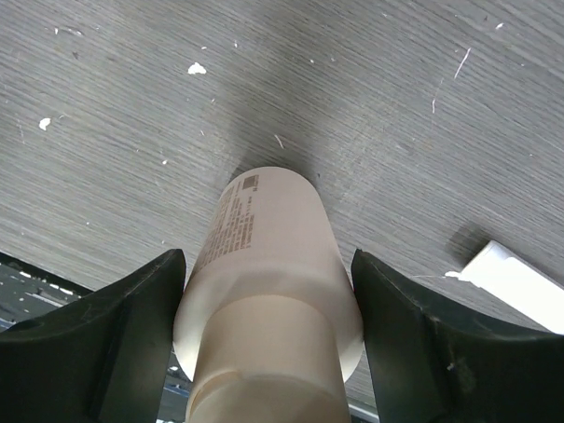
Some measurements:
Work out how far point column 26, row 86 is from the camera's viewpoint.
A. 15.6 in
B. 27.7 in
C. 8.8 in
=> C
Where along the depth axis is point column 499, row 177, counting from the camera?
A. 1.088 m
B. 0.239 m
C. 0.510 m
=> B
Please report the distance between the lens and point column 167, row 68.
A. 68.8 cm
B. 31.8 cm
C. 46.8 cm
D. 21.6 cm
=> D
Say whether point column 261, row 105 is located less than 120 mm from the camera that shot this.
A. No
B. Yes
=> A
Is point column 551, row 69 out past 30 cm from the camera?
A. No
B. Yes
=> A
